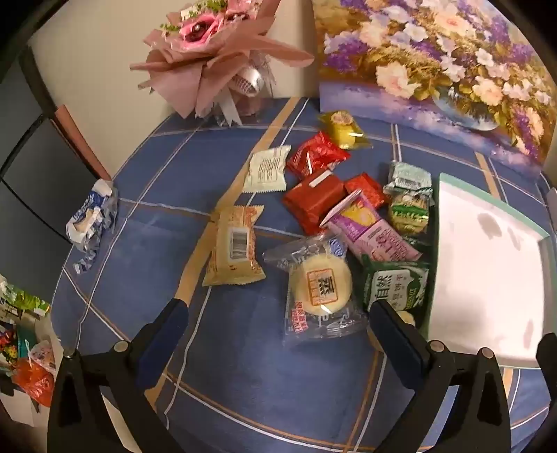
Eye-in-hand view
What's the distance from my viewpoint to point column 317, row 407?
6.1 inches.

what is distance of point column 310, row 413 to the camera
6.0 inches.

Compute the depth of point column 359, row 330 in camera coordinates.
6.9 inches.

